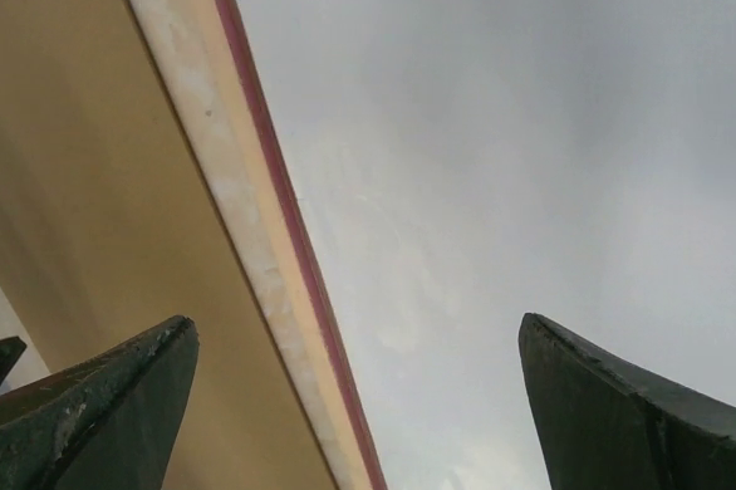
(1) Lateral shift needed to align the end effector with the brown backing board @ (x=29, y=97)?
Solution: left: 21.9cm
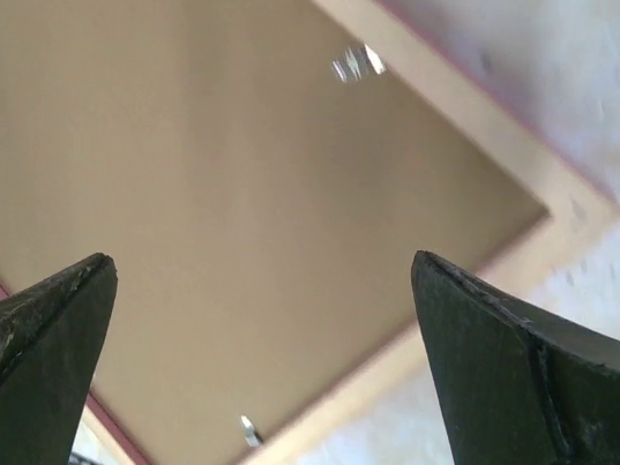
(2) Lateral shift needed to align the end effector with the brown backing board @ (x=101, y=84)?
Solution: left: 9.7cm
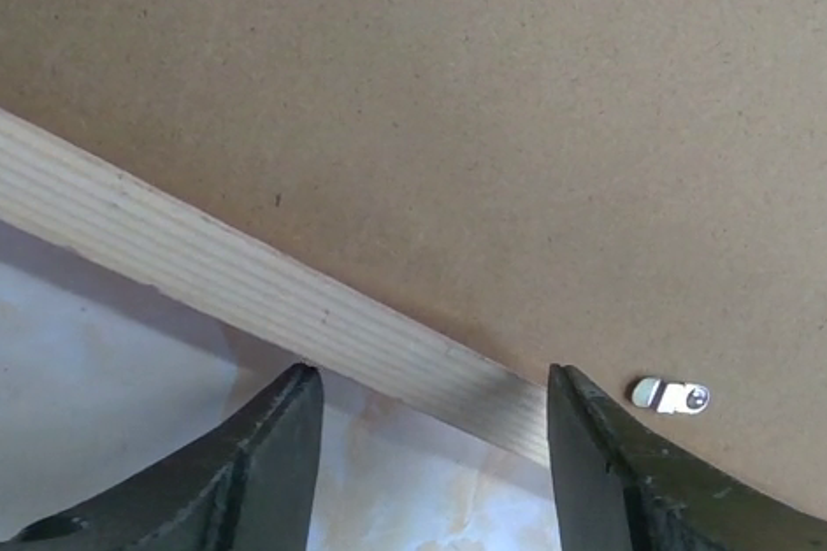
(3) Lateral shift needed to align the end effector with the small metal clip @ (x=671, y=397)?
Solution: right: 5.8cm
